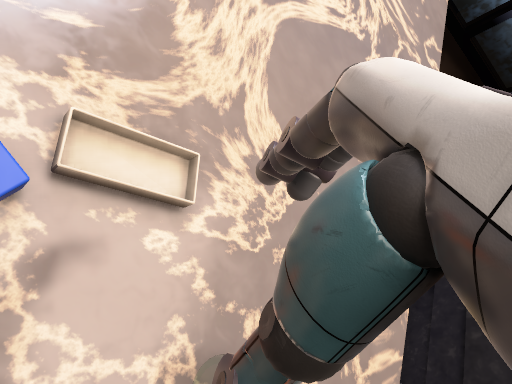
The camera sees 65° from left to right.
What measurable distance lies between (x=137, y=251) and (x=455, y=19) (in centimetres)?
230.3

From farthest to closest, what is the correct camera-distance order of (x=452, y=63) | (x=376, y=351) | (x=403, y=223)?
(x=452, y=63) > (x=376, y=351) > (x=403, y=223)

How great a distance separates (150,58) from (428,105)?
1.373 feet

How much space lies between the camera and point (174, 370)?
0.391 metres

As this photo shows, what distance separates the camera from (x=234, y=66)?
1.792ft

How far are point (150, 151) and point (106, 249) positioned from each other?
11.4 centimetres

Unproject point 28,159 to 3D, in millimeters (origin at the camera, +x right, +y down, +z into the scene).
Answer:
(-200, -29, 351)

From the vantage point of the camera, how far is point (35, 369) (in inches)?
12.51

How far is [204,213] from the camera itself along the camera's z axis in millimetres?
457

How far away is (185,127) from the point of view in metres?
0.469

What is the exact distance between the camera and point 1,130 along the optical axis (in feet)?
1.123

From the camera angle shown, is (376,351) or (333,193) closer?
(333,193)

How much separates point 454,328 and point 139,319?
1193mm

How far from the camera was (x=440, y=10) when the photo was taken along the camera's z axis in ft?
3.786

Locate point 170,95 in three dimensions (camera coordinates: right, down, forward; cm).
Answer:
(-10.0, -11.3, 46.5)

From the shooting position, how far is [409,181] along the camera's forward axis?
0.091 m

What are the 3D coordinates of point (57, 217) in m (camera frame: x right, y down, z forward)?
(-0.176, 0.023, 0.355)

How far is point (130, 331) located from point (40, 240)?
0.116 meters

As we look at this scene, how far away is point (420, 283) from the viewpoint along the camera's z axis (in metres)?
0.097

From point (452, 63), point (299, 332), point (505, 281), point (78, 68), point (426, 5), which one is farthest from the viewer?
point (452, 63)

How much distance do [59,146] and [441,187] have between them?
347 mm

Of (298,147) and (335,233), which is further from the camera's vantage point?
(298,147)

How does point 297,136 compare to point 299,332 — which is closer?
point 299,332
